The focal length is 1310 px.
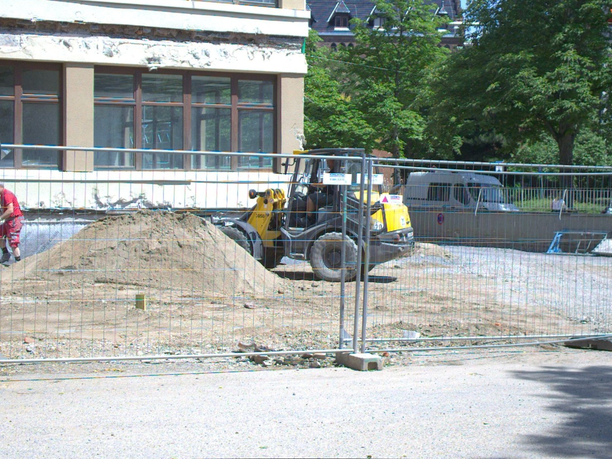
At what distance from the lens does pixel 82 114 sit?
102ft

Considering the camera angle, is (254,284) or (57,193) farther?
(57,193)

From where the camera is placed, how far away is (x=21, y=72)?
117 ft

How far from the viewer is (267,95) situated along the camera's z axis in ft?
111

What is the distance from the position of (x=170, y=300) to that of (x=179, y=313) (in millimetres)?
1739

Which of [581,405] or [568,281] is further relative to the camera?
[568,281]

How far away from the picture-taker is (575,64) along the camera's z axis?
41.5 m

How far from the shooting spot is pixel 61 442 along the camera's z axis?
28.7 feet

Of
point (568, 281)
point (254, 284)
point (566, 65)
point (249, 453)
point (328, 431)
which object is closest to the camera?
point (249, 453)

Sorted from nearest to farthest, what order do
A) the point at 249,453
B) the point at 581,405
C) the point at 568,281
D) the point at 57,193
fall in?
the point at 249,453, the point at 581,405, the point at 568,281, the point at 57,193

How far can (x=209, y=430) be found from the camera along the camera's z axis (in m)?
9.16

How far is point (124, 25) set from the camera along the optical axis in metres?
31.7

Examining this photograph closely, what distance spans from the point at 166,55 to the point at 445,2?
2423 cm

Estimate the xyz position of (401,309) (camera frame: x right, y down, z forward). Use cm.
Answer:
(142, 117, 1938)

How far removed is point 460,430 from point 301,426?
3.71 feet

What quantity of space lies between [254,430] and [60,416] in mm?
1501

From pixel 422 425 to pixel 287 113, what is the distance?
989 inches

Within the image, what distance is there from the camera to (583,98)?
42.0m

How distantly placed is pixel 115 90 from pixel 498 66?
12864mm

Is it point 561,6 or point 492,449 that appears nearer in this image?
point 492,449

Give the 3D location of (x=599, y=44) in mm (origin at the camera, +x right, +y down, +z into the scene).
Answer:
(10674, -6689, 47775)

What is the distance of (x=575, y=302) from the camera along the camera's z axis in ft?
69.1

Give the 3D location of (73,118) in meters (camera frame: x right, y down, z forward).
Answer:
(-5.57, -2.65, 31.28)
